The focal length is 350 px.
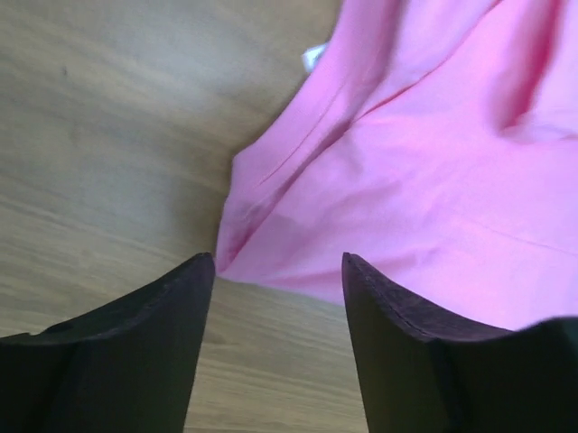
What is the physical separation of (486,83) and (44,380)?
20.1 cm

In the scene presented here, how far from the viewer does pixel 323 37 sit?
0.162m

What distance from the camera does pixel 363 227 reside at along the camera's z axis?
18.7 cm

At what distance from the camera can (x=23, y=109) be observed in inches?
5.90

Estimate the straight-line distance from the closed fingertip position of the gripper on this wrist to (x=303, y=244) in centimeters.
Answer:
3.8

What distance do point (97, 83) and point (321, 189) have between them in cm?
11.2

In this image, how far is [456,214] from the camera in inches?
7.80

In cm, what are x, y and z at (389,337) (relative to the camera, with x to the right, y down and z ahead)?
(2.2, 2.6, 7.9)

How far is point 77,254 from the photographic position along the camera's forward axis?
0.171 metres

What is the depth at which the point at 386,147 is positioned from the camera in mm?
174

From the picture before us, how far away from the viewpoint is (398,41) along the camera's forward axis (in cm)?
15.4

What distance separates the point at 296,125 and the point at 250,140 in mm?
23

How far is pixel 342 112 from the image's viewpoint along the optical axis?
16.9 centimetres

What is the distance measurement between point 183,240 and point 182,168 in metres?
0.037

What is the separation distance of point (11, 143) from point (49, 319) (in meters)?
0.088

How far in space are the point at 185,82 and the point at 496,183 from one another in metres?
0.172

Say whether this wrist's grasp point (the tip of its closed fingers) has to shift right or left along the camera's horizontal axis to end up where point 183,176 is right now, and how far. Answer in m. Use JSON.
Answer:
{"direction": "left", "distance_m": 0.046}

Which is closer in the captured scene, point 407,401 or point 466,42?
point 407,401

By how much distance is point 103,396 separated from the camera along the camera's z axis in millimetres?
63

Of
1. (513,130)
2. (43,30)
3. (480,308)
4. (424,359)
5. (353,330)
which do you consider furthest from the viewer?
(480,308)

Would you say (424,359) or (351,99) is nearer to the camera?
(424,359)

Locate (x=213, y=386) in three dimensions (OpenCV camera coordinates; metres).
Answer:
(-0.046, 0.098, 0.209)

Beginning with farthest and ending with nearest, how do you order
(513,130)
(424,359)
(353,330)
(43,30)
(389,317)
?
(513,130) > (43,30) > (353,330) > (389,317) > (424,359)

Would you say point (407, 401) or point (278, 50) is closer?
point (407, 401)

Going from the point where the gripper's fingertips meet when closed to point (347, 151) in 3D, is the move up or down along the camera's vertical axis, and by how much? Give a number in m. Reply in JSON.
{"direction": "up", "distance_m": 0.051}

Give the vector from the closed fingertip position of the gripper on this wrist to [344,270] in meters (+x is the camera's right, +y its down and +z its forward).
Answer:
(0.027, 0.003, -0.007)

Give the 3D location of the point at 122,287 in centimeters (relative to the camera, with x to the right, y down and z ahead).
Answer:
(-8.7, 3.4, 18.0)
